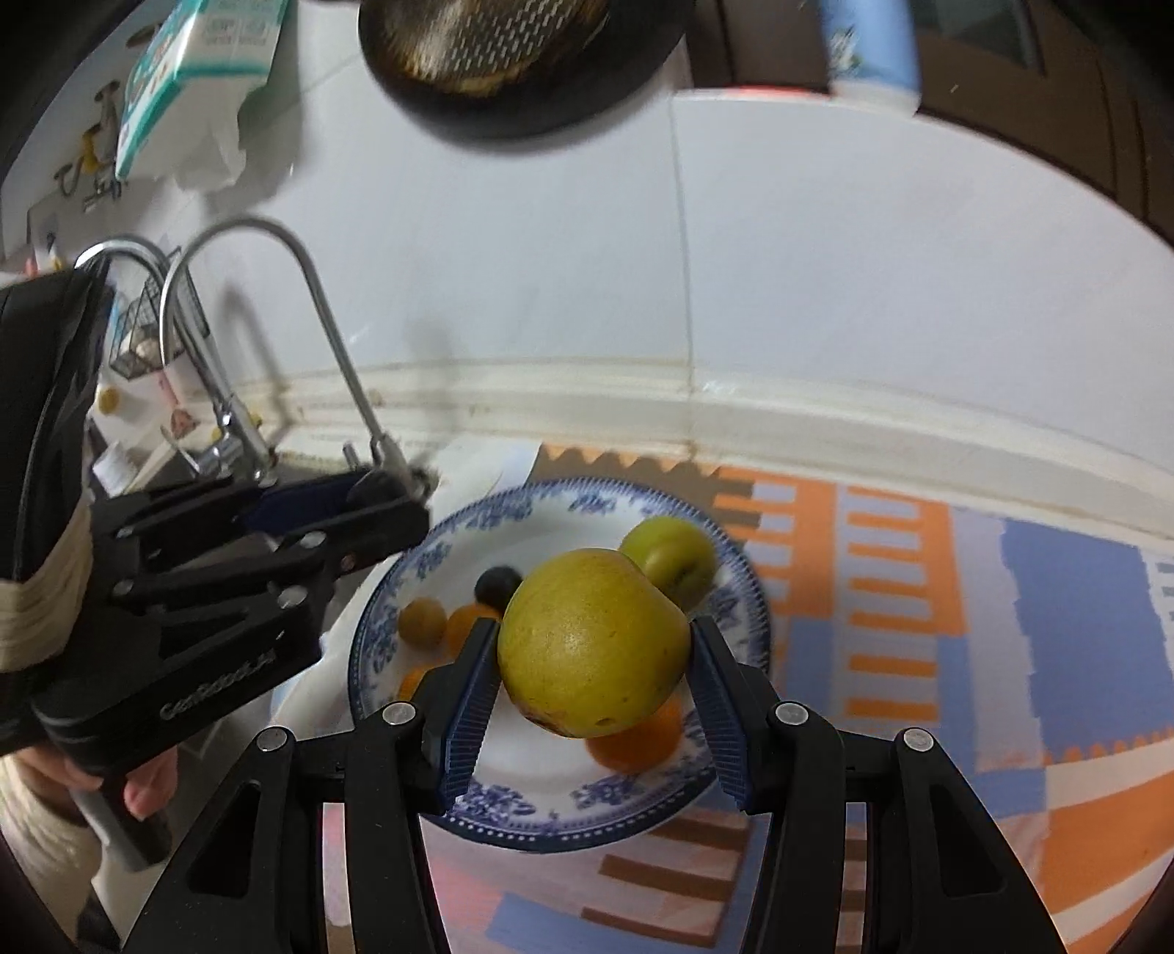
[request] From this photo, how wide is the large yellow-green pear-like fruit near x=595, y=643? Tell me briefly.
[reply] About 4.7cm.
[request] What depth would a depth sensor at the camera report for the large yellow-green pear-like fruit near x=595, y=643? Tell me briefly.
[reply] Estimated at 9.9cm.
